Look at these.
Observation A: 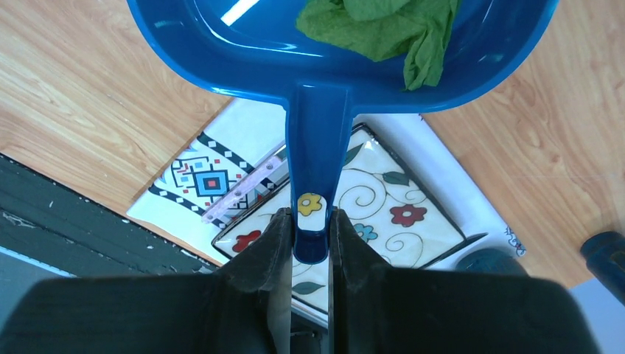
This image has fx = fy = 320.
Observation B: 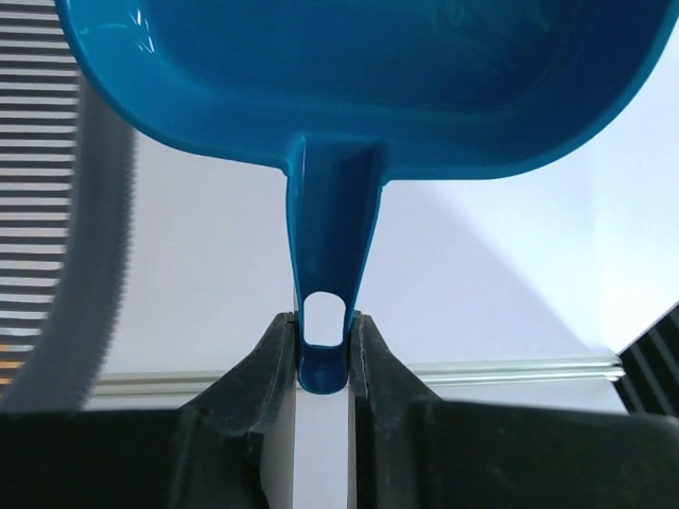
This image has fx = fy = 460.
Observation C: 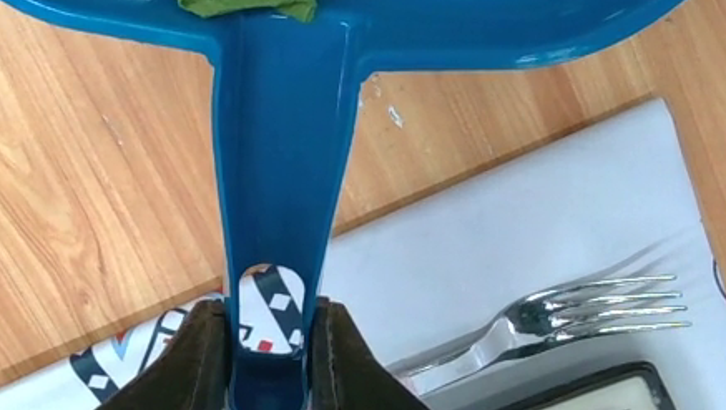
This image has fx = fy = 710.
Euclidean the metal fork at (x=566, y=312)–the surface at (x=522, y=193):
5.1 cm
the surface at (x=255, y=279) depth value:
12.0 cm
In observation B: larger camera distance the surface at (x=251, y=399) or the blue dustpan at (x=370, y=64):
the blue dustpan at (x=370, y=64)
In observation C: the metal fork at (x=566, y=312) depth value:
28.4 cm
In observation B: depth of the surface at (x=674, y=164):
47.2 cm
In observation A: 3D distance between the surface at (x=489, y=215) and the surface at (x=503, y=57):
33.5 cm
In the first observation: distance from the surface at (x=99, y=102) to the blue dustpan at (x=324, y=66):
24.7 cm
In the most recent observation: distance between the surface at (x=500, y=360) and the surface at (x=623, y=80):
11.3 cm
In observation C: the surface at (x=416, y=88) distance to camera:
26.3 cm
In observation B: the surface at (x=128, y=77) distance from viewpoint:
9.1 cm
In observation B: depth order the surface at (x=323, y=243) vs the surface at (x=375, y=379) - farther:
the surface at (x=323, y=243)
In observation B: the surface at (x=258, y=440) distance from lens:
5.8 cm
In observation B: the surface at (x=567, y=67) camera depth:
9.9 cm
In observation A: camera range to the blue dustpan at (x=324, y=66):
10.8 cm
